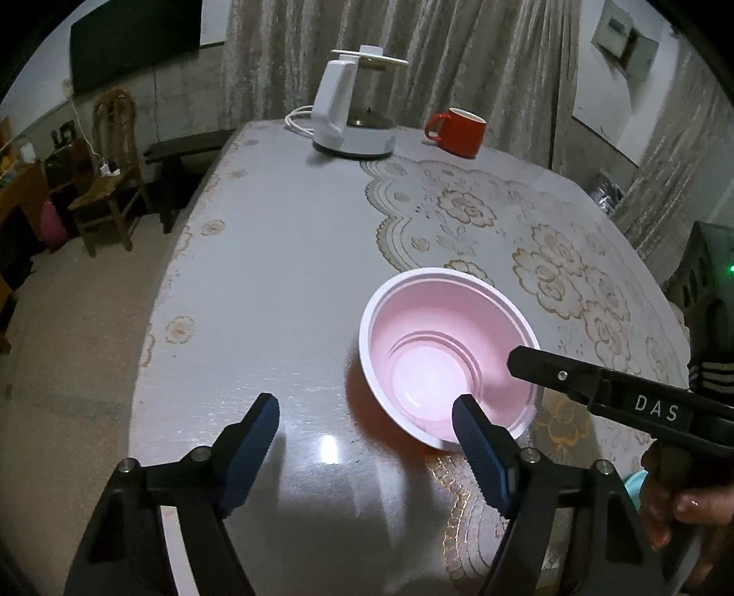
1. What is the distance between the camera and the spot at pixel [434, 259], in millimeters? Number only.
265
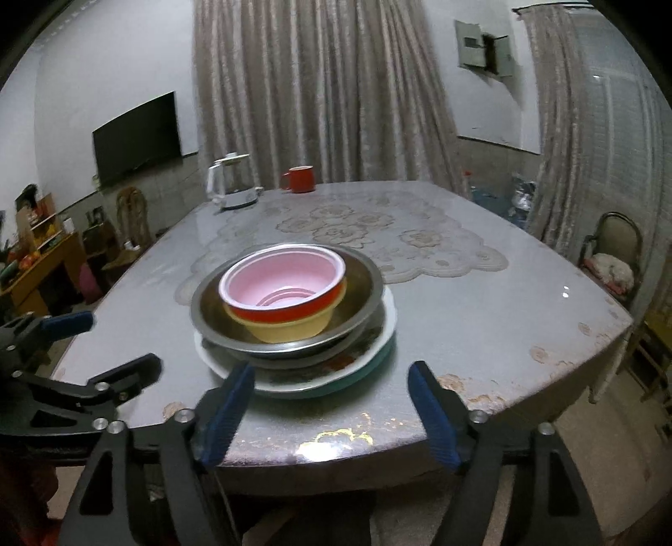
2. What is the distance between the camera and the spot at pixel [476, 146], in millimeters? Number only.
1921
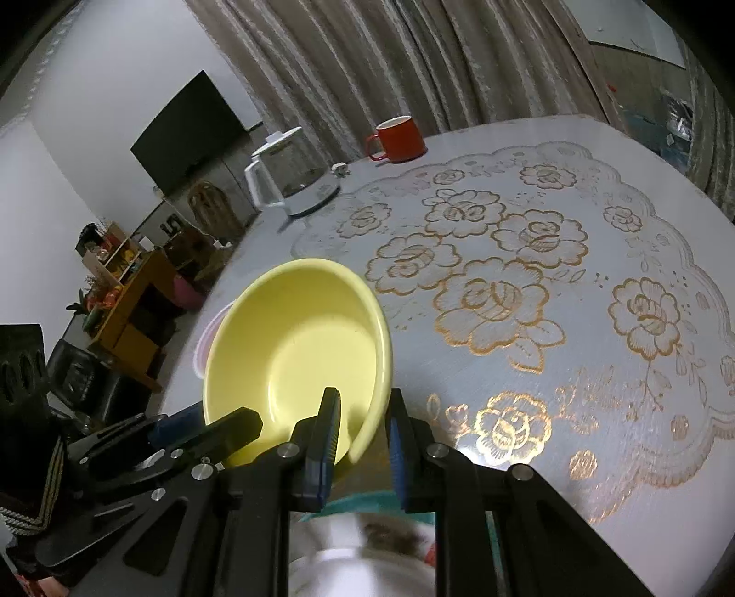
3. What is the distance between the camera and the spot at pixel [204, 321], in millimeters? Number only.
468
